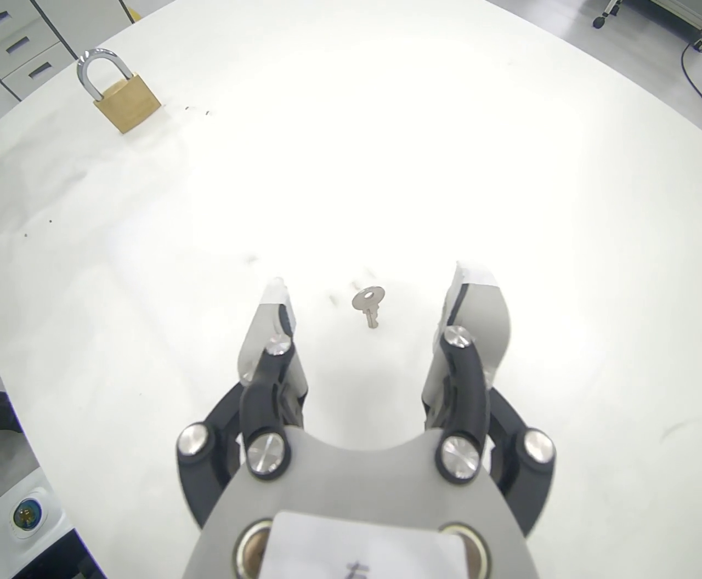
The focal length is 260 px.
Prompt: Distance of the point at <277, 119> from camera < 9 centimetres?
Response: No

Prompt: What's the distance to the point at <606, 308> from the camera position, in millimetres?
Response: 164 millimetres or so.

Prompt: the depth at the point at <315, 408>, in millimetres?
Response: It's about 149 millimetres away.

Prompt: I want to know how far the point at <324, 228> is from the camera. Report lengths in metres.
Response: 0.185 metres or so.

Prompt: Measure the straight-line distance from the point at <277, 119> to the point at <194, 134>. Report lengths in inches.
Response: Approximately 2.9 inches.

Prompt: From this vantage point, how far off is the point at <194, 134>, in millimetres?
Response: The camera is 218 millimetres from the point at <194, 134>.

